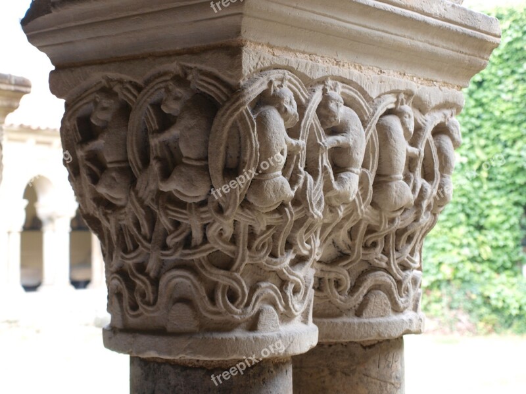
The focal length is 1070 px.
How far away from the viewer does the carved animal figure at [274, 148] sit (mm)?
Depth: 1068 millimetres.
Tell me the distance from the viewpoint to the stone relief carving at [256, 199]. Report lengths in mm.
Approximately 1072 millimetres.
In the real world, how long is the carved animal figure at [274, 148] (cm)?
I'd guess 12.6 centimetres.
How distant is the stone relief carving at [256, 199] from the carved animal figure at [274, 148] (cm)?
roughly 5.5 centimetres
